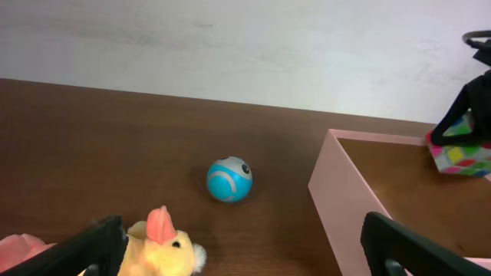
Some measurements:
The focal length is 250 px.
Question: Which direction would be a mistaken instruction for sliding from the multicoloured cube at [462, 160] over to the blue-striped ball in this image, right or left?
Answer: Right

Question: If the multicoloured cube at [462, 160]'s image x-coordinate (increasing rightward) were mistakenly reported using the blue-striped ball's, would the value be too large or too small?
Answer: Too small

